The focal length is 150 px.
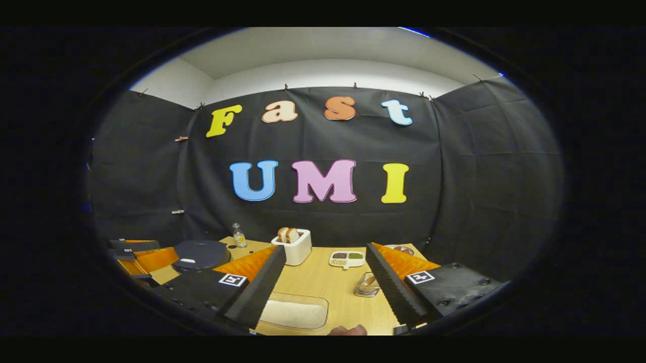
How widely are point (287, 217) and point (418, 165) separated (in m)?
0.867

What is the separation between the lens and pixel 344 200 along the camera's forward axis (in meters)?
0.837

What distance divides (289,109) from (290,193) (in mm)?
586

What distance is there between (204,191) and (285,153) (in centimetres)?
61.7

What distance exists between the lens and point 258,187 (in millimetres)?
850

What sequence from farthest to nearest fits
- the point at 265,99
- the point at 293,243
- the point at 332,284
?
the point at 265,99 > the point at 293,243 > the point at 332,284

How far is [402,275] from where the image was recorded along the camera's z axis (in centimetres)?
7.6

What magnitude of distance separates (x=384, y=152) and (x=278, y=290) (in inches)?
36.29

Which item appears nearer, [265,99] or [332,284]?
[332,284]

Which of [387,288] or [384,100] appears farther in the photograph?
[384,100]

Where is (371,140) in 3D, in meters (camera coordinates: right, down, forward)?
(0.271, -0.336, 0.779)

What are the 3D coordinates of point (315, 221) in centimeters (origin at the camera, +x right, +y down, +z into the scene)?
(-4.7, 18.1, 86.5)

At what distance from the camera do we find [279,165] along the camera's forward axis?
82.8 centimetres

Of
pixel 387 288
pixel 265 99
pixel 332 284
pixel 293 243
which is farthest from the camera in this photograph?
pixel 265 99

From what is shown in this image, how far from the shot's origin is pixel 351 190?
826 millimetres

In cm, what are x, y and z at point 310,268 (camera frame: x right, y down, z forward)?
(-5.8, 38.8, 61.2)

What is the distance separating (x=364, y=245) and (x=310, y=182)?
21.05 inches

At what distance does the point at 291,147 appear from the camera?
810 mm

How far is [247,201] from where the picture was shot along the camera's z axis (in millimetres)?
865

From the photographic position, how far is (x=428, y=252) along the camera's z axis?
31.53 inches

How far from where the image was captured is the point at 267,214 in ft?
2.871

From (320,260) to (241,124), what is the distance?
1.022 meters

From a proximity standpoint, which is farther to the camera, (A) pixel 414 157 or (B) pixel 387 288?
(A) pixel 414 157
